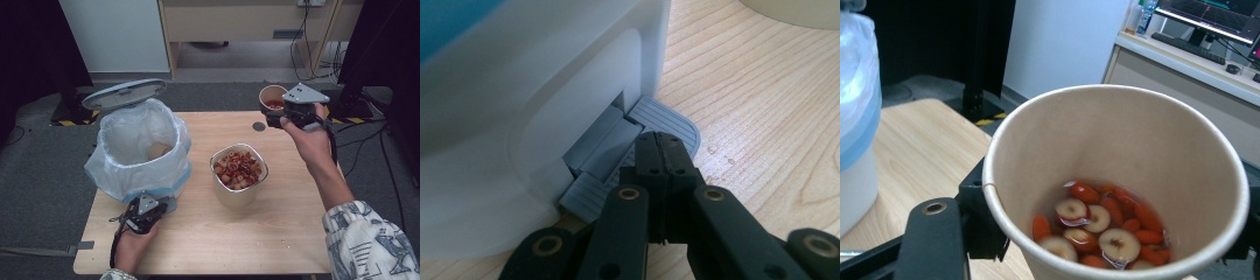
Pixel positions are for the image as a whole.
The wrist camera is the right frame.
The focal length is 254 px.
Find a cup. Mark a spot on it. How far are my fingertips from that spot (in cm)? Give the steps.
Where the fingertips would meet: at (1097, 154), depth ~ 11.2 cm
Cup: at (1158, 146), depth ~ 11.1 cm
Ahead = object depth - fingertip depth = 11.1 - 11.2 = -0.1 cm
Right of the fingertips ~ 2.7 cm
Down from the fingertips ~ -0.4 cm
Total distance = sqrt(ahead**2 + right**2 + down**2) = sqrt((-0.1)**2 + 2.7**2 + (-0.4)**2) = 2.7 cm
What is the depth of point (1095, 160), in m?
0.136
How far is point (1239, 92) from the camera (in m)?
1.117
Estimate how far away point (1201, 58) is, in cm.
132.8
